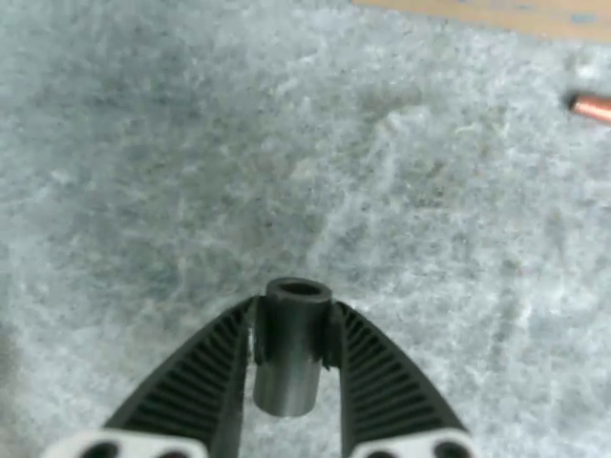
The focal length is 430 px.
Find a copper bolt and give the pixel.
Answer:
[589, 106]

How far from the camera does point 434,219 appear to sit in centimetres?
21.0

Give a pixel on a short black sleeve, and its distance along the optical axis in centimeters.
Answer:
(291, 358), 12.0 centimeters

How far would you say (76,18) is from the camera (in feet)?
0.74

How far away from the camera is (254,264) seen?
0.751 feet

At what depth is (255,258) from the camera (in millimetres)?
228

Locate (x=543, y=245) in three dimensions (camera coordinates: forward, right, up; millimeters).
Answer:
(203, 107, -8)

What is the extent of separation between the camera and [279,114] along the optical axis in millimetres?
216

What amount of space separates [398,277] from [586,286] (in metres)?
0.09

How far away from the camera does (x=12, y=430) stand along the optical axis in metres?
0.27

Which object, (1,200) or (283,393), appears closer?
(283,393)

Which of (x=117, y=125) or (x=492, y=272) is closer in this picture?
(x=492, y=272)

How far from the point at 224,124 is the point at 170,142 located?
32 mm

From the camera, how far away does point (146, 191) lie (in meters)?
0.23

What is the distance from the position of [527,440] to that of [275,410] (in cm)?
15.9

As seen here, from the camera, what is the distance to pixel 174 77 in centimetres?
22.2

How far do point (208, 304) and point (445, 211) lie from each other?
135mm

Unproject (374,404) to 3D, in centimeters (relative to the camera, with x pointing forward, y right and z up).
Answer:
(8.8, 1.2, -3.6)

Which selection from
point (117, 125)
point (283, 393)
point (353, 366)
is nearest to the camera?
point (353, 366)
